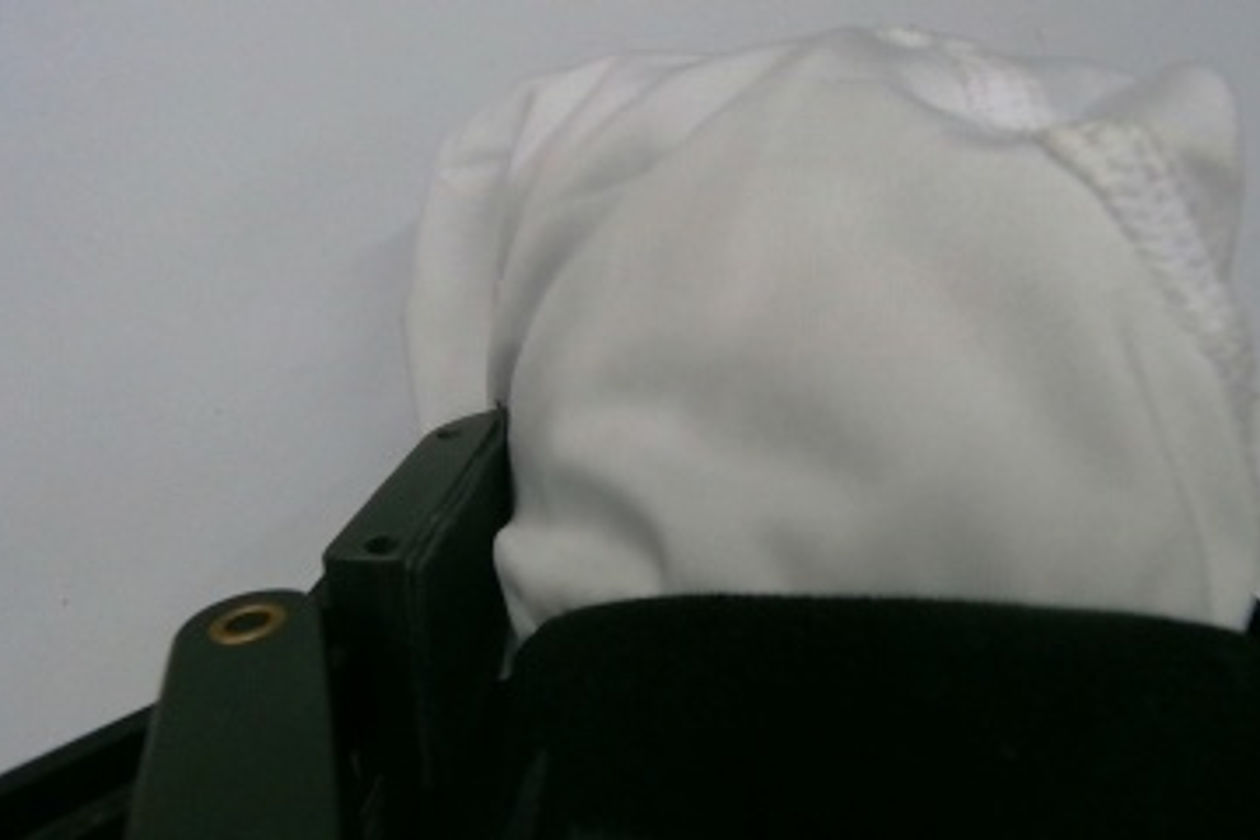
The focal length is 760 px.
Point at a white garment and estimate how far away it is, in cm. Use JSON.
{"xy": [824, 267], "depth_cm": 7.8}
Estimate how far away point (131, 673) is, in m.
0.118
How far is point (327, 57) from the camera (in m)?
0.195
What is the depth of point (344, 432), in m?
0.139
